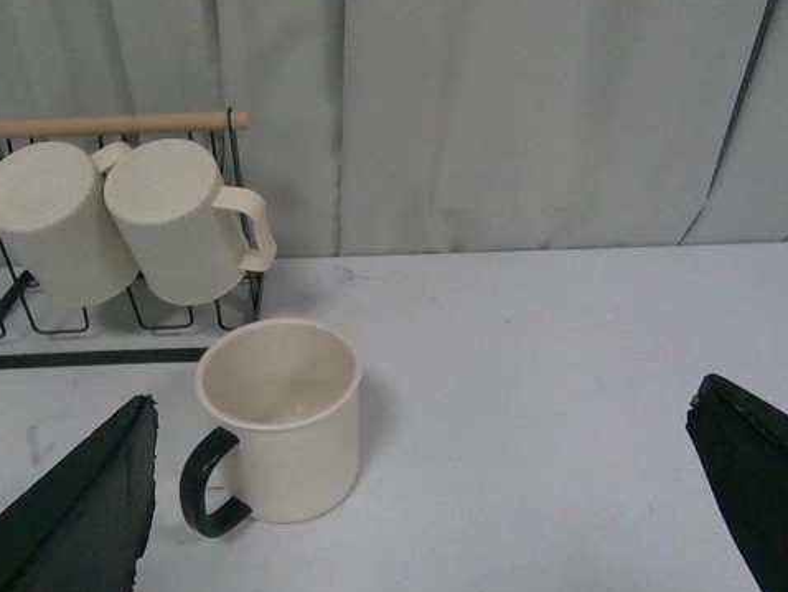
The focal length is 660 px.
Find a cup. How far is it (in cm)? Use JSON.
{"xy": [279, 380], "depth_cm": 43.6}
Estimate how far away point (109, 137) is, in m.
0.494
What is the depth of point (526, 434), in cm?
44.1
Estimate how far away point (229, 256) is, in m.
0.461
